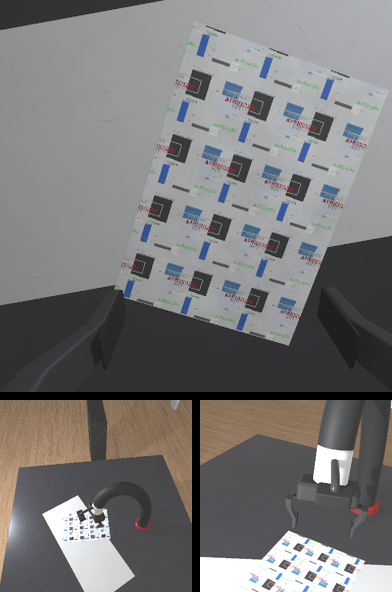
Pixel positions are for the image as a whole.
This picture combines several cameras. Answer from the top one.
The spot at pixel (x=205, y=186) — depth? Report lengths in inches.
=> approximately 9.6 in
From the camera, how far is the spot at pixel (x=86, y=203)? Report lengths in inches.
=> approximately 9.6 in
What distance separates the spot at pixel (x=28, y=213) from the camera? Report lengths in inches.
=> approximately 9.6 in
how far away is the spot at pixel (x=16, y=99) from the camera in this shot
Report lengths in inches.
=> approximately 9.1 in
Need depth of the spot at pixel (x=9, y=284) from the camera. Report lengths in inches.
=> approximately 9.9 in
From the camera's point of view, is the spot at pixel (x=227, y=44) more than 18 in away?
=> no
